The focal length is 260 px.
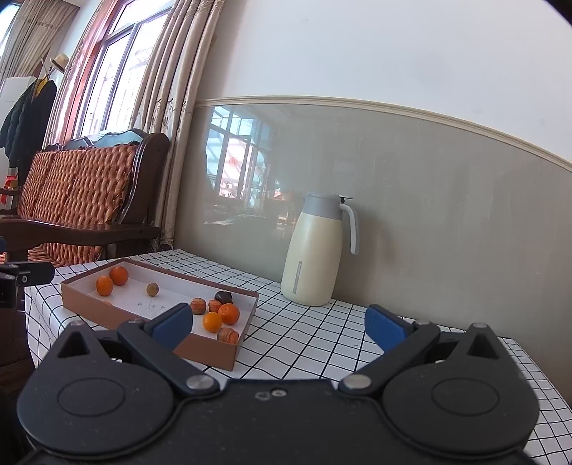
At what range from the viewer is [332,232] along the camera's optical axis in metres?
0.62

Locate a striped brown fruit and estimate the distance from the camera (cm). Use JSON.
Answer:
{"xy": [228, 335], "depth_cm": 38.9}

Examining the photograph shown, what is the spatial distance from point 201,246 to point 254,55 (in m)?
0.75

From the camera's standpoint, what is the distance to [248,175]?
0.84m

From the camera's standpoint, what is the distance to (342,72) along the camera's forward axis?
2.309 feet

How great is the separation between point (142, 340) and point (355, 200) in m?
0.71

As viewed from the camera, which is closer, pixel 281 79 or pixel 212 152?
pixel 281 79

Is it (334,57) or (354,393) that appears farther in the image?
(334,57)

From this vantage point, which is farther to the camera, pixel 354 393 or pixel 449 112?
pixel 449 112

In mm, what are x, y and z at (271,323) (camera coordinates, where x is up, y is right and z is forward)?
(-161, -15, 515)

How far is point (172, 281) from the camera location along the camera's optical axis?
1.784 feet

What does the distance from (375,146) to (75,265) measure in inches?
33.83

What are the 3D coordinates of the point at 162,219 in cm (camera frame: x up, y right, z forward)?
(8.5, -43.5, 92.6)

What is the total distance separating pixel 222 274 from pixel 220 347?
437 mm

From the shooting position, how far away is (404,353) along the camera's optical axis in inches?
2.63

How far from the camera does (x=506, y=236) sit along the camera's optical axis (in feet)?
1.78

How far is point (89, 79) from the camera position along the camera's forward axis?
1487mm

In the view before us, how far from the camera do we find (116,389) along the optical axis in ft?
0.15
